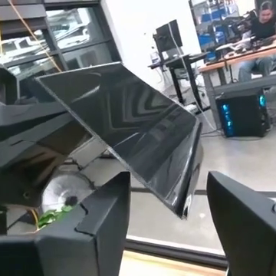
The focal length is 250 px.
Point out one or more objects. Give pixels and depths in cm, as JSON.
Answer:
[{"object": "square black plate", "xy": [129, 127], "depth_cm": 10.1}]

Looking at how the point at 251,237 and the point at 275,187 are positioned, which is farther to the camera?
the point at 275,187

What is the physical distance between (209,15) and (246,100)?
266.2 centimetres

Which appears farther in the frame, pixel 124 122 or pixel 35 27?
pixel 35 27

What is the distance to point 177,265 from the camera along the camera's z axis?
1.653 feet

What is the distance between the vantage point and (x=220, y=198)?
0.293ft

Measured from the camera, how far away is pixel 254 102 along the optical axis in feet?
8.18

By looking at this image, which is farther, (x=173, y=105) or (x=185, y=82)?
(x=185, y=82)

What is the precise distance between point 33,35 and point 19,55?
14.13 inches

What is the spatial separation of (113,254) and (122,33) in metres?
5.41

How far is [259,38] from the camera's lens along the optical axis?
9.227 feet

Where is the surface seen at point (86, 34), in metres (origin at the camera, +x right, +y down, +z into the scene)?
(-0.965, -1.982, 4.767)

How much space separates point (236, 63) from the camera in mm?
2803

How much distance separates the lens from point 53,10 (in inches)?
167.73

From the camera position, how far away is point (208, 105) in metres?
3.64

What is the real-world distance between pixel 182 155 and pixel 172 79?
148.25 inches

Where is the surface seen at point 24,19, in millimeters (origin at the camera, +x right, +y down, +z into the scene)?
(-1653, -1738, 3689)

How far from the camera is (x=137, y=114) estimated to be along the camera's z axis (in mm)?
106
